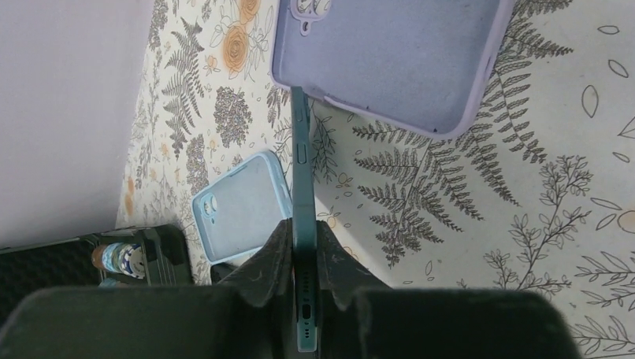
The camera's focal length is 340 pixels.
The actual distance between point (x=168, y=110) and point (x=203, y=109) is close to 8.9 cm.
The photo places point (x=168, y=110) at a depth of 40.8 cm.
Between point (x=254, y=117) and point (x=311, y=53), the lens is nearest to point (x=311, y=53).
